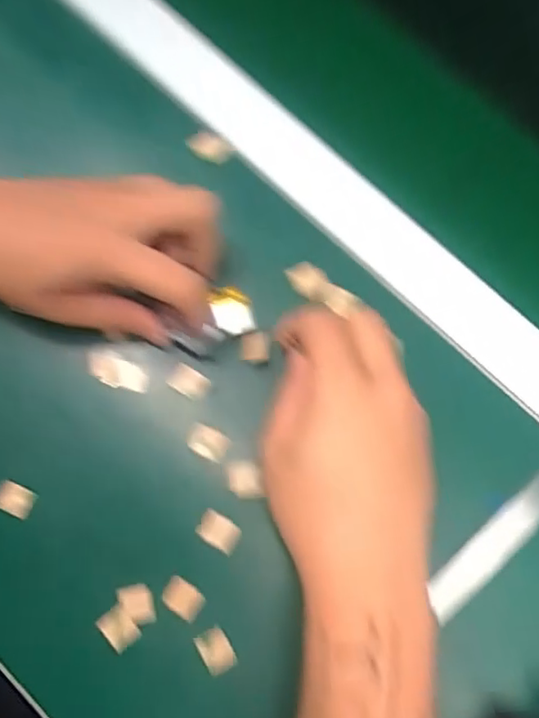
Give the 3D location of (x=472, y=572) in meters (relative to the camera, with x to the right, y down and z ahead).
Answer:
(0.108, 0.113, 0.323)

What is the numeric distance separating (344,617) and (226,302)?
0.176 meters

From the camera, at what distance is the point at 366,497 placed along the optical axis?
0.254 m

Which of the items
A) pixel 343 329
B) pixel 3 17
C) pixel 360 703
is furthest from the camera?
pixel 3 17

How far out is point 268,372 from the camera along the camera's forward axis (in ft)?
1.117

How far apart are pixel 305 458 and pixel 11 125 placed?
56.3 centimetres

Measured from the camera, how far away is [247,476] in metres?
0.339

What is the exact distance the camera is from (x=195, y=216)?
317 mm

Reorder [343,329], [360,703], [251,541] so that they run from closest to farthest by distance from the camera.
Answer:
[360,703] → [343,329] → [251,541]

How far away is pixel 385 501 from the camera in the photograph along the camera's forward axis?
10.11 inches

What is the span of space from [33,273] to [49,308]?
0.075 feet

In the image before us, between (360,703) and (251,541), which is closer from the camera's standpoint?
(360,703)

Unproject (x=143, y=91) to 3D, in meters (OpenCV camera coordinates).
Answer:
(-0.095, -0.201, 0.465)

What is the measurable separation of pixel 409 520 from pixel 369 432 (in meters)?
0.042

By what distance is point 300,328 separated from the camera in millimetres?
311

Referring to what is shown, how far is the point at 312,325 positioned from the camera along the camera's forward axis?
12.17 inches

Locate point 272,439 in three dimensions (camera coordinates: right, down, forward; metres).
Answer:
(0.001, 0.037, 0.281)

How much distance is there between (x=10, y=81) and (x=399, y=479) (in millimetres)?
547

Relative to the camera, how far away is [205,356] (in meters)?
0.354

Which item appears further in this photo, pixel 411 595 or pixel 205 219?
pixel 205 219

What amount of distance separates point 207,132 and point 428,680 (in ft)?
1.096

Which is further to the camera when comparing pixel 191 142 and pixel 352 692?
pixel 191 142

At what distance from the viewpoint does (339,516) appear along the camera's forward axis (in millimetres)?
251
